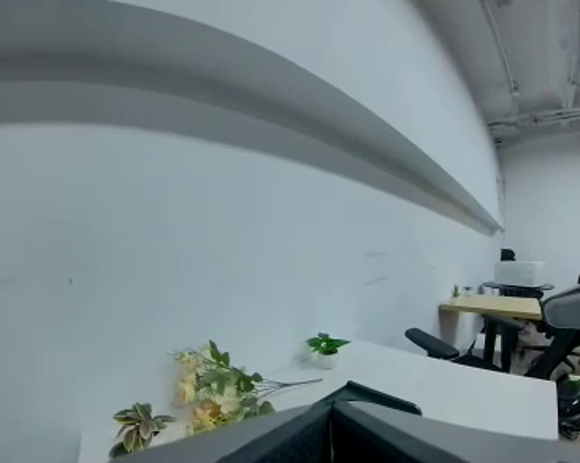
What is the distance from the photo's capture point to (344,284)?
746mm

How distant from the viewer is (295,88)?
22.77 inches

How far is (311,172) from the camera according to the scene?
0.71 meters

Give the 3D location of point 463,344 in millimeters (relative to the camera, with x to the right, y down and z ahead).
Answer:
(1533, 963, 1616)

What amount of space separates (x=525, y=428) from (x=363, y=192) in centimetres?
81.7

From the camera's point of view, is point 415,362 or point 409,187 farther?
point 409,187

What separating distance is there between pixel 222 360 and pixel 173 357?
0.12 meters

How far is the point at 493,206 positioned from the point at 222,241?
2941 millimetres

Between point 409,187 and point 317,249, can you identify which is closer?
point 317,249

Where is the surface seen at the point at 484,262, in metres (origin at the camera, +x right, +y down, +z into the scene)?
(2.273, 0.279, 2.262)

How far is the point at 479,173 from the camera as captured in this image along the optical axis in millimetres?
1702

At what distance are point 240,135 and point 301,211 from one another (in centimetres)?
25.2

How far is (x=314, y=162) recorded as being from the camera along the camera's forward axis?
72.2 cm

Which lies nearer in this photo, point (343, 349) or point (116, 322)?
point (116, 322)

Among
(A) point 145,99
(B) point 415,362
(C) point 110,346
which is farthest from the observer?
(B) point 415,362

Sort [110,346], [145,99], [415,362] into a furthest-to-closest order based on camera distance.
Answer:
[415,362], [145,99], [110,346]

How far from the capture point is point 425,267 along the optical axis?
3.765 feet

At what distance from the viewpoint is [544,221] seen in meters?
2.40

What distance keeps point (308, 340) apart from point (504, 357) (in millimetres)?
1075

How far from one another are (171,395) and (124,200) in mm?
392

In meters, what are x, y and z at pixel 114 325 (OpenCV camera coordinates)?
(-0.327, 0.156, 0.375)

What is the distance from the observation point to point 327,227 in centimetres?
72.3

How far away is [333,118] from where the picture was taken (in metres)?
0.71
